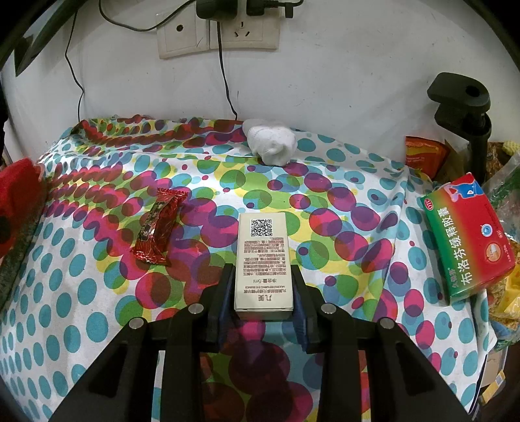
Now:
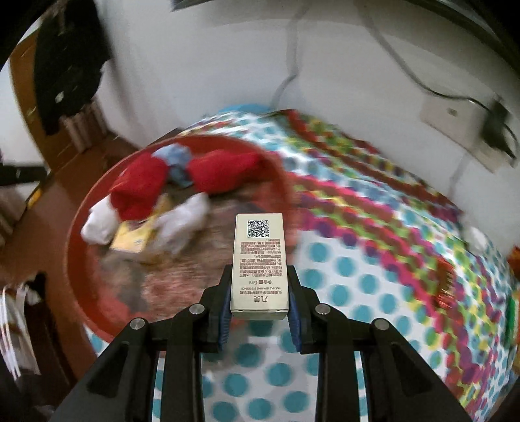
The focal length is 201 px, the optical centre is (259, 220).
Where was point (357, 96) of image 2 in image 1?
[116, 80]
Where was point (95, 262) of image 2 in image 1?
out of view
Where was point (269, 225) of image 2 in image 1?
moved
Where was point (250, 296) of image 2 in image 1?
moved
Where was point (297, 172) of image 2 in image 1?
[66, 173]
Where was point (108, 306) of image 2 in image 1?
out of view
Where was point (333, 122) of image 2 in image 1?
[114, 113]
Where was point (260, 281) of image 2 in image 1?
moved
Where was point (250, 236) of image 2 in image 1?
moved
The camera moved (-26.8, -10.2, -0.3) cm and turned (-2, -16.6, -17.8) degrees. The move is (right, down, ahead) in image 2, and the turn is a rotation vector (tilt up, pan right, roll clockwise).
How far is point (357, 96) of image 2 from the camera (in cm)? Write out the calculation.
In image 1: (116, 80)
Lens distortion: too large to triangulate
Depth by eye: about 26.9 cm
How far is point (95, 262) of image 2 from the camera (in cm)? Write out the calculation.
In image 1: out of view, so can't triangulate
Depth by eye: about 19.8 cm
